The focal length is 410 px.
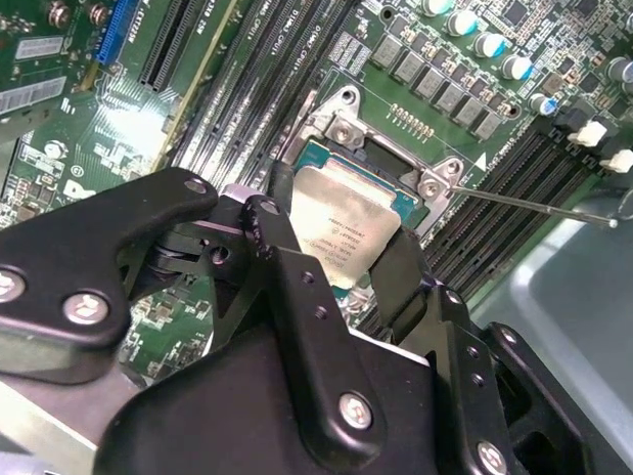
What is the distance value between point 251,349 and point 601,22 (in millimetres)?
179

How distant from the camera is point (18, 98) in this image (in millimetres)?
111

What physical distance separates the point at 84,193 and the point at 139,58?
0.066 meters

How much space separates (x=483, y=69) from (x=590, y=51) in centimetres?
4.3

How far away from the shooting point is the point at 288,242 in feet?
0.330

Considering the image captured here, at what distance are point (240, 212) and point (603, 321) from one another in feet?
0.485

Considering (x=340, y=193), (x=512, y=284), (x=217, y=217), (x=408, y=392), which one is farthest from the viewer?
(x=512, y=284)

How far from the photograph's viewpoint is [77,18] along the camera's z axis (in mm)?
117

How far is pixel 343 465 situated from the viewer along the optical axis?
57 millimetres

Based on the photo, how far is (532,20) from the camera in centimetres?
15.3

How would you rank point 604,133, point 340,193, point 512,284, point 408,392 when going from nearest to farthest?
1. point 408,392
2. point 340,193
3. point 604,133
4. point 512,284

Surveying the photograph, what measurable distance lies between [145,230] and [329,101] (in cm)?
10.5

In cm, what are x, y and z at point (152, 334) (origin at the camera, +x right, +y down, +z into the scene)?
(-8.9, 5.3, 22.0)

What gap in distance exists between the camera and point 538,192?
7.27 inches

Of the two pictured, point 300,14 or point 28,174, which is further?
point 28,174

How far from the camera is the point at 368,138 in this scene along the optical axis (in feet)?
0.560

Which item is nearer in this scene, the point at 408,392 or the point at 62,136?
the point at 408,392

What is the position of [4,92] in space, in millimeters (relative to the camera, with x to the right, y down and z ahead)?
(-81, -38, 104)

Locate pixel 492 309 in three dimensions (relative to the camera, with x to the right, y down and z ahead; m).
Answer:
(0.091, 0.037, 0.209)

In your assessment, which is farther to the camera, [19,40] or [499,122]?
[499,122]

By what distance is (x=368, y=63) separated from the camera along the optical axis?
15.8 centimetres

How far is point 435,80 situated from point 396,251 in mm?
69

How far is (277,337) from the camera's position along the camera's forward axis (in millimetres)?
76
